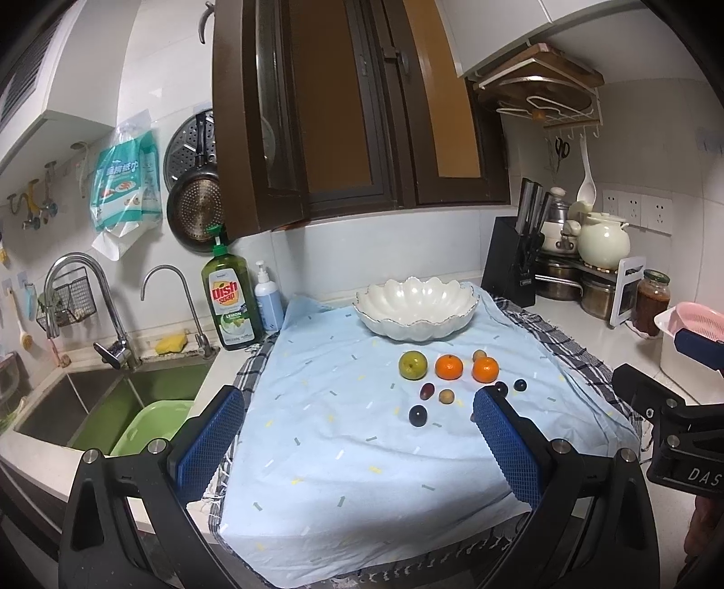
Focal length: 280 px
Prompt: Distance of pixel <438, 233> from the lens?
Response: 0.728 metres

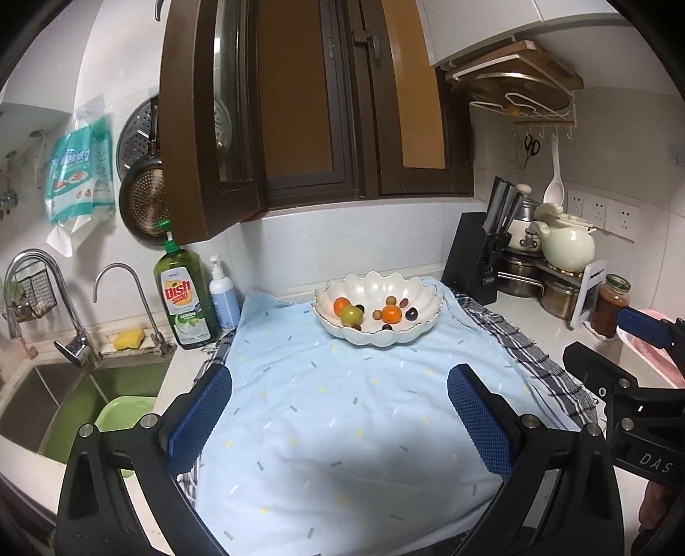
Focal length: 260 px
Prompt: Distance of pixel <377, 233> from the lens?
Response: 0.667 metres

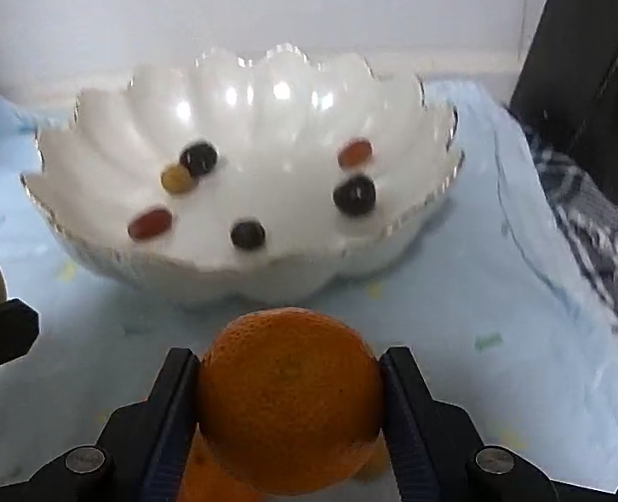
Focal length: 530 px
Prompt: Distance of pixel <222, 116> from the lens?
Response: 0.423 metres

